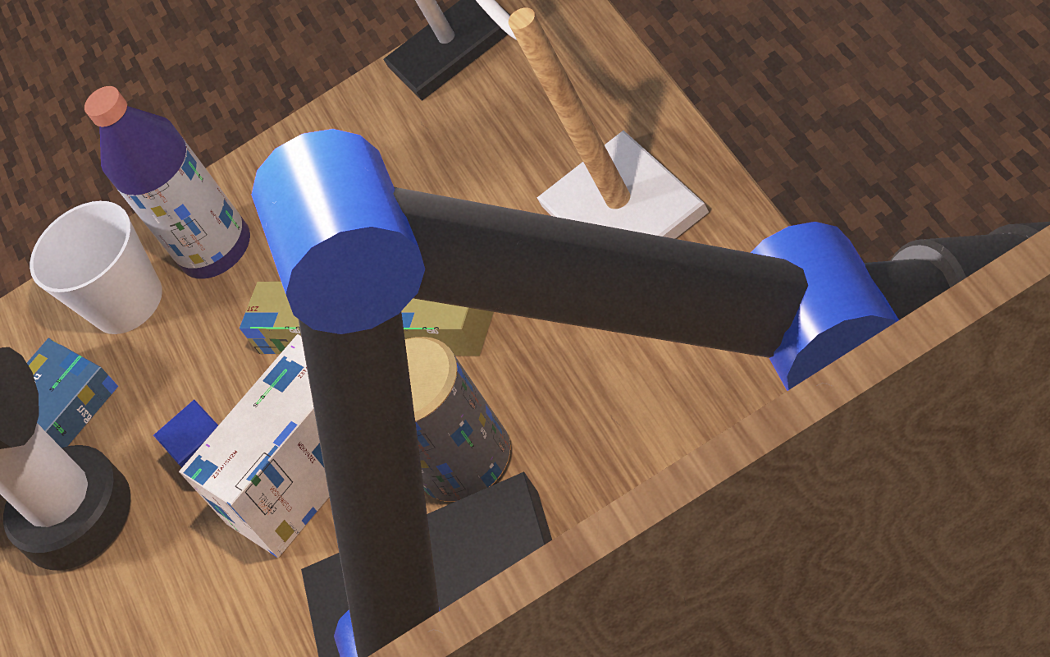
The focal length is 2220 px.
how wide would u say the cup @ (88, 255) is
0.08 metres.
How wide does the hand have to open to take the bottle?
0.07 metres.
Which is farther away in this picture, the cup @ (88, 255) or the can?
The cup.
